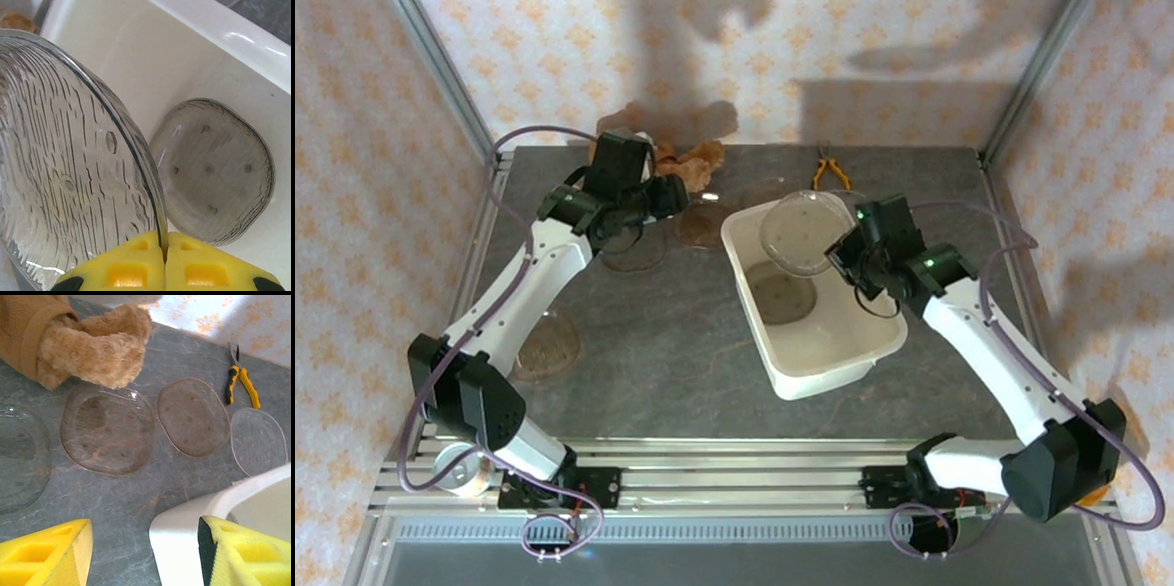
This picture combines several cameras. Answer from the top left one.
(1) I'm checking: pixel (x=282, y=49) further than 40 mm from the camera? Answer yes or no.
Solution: yes
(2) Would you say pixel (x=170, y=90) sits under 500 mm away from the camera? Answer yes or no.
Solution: yes
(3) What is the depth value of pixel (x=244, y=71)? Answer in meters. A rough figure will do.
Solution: Its depth is about 0.27 m.
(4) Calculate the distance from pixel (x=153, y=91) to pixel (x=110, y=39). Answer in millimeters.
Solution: My estimate is 86 mm.
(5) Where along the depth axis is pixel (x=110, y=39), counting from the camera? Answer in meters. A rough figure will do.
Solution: The camera is 0.21 m from pixel (x=110, y=39).
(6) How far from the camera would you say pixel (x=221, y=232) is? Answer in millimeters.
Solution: Around 287 mm.
